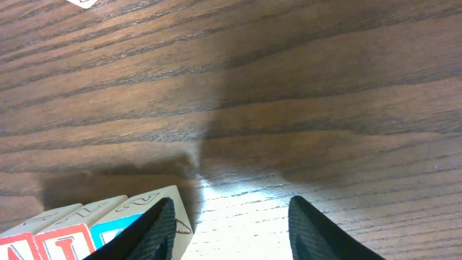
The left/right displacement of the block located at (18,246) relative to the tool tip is 0.096 m to the left.
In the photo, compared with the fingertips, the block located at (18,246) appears lower.
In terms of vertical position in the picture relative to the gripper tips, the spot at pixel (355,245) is further down.
